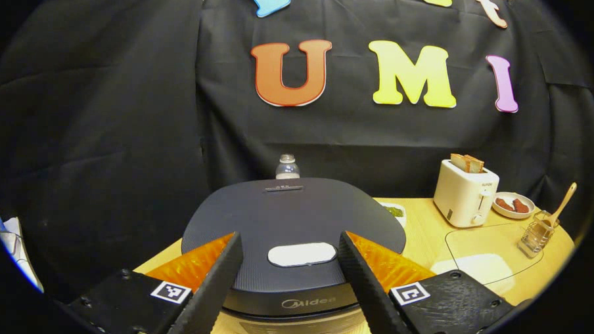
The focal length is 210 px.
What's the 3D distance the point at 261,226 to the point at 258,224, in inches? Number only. 0.2
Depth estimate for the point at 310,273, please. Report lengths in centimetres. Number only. 14.0
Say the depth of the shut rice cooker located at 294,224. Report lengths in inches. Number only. 7.9
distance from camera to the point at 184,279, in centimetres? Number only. 8.5
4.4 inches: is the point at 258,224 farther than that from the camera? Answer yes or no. Yes.
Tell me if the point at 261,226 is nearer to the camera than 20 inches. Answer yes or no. Yes.
